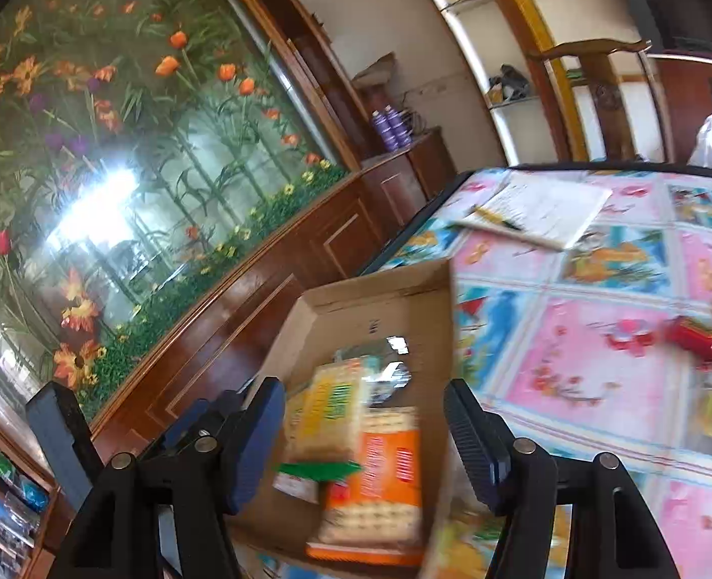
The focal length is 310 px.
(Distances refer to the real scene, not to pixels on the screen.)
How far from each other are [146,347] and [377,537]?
3.212ft

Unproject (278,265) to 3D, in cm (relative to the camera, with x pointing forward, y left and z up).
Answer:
(110.2, 28.2, 9.0)

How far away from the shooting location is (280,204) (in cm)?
118.0

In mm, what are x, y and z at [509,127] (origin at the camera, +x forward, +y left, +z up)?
(1212, -729, 790)

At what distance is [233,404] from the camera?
182 mm

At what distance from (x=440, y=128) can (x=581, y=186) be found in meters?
1.372

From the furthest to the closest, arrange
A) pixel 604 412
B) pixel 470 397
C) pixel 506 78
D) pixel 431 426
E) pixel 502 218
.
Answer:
pixel 506 78 > pixel 502 218 > pixel 431 426 > pixel 604 412 > pixel 470 397

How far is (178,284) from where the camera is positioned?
91.6cm

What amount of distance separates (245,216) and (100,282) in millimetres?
594

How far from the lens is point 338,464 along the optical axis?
0.170 meters

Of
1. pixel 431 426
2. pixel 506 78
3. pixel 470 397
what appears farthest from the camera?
pixel 506 78

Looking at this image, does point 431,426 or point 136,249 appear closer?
point 431,426

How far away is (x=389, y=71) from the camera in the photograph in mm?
1337

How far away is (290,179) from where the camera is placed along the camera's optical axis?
4.015 feet

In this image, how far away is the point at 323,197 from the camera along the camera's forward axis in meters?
1.240

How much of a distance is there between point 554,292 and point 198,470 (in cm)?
31.2

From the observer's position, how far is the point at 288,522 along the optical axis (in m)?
0.197

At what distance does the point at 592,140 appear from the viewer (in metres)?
0.964

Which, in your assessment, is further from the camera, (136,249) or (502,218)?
(136,249)

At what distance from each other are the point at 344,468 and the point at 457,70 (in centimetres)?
169.4

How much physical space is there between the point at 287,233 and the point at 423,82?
1138 millimetres

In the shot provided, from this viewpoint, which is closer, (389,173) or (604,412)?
(604,412)

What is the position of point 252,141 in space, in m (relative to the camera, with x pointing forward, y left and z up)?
(1.108, 0.422, 0.601)
